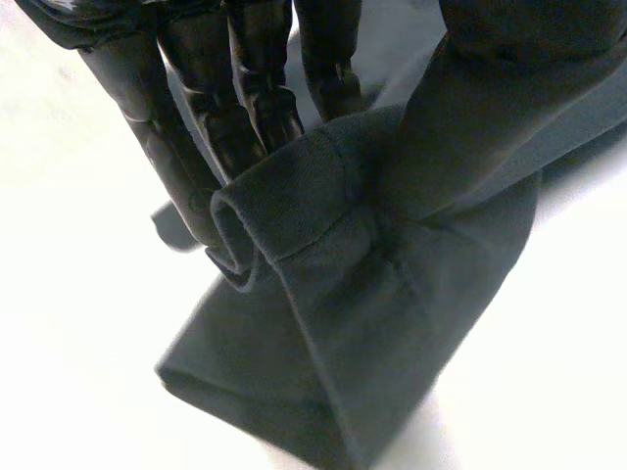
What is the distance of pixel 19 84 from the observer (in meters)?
0.526

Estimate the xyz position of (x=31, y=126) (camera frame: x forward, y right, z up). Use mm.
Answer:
(552, -409, 162)

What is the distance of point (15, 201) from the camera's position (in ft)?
1.740

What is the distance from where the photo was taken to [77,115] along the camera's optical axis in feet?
1.891

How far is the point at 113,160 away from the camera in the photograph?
1.597 ft

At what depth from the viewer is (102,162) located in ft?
1.634

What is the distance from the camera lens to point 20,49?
51.3 centimetres

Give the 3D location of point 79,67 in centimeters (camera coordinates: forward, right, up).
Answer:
(55.5, -34.2, 25.0)

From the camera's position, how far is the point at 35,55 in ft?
1.719

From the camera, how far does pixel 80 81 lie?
1.846 feet

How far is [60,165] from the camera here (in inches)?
22.38

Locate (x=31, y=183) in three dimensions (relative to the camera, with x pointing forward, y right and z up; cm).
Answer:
(56.2, -41.7, 8.1)
